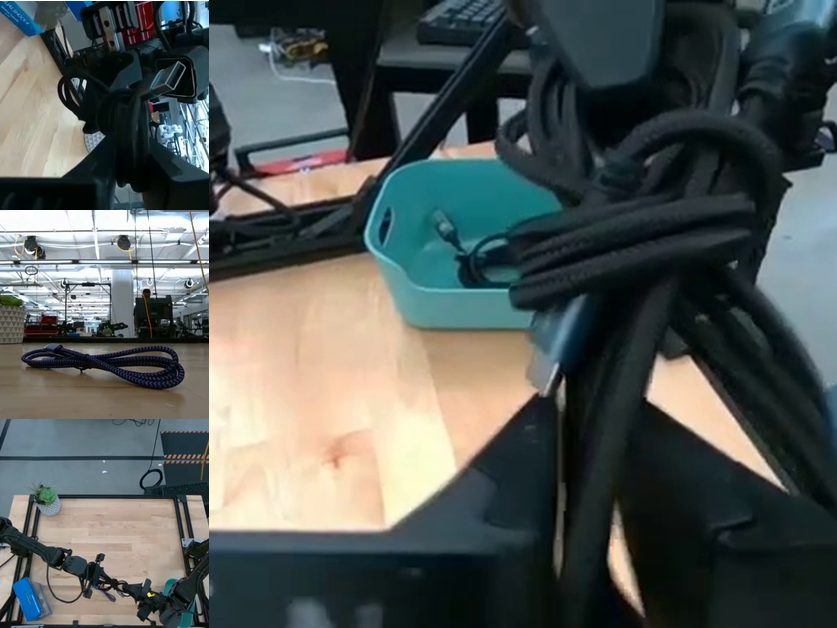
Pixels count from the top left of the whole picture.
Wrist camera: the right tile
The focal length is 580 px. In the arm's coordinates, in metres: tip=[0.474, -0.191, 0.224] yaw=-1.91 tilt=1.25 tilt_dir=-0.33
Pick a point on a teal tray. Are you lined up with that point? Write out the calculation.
Teal tray: at (385, 220)
Where the gripper would land if it went straight down: (582, 425)
Offset right in the image ≈ -0.127 m
Offset up in the image ≈ 0.330 m
Image right, in the arm's axes = (cos(yaw), sin(yaw)) = (cos(-1.91), sin(-1.91)) = (-0.333, -0.943)
Image up, in the arm's axes = (-sin(yaw), cos(yaw)) = (0.943, -0.333)
Move = offset right * image right + offset up * image up = -0.127 * (-0.333, -0.943) + 0.330 * (0.943, -0.333) = (0.353, 0.010) m
Goal = tip + move = (0.474, -0.191) + (0.353, 0.010) = (0.827, -0.181) m
Distance to move = sqrt(0.353^2 + 0.010^2) = 0.353 m
Lined up (within 0.02 m)? 0.353 >= 0.02, so no
